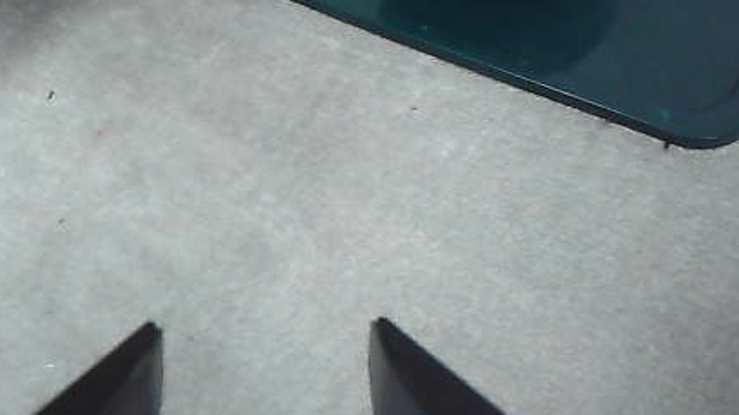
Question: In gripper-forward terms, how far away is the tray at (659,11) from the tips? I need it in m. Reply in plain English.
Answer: Still 0.228 m.

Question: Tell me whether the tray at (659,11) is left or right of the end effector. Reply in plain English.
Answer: Right, that's it.

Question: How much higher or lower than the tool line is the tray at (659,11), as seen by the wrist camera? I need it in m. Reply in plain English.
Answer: Approximately 0.012 m up.

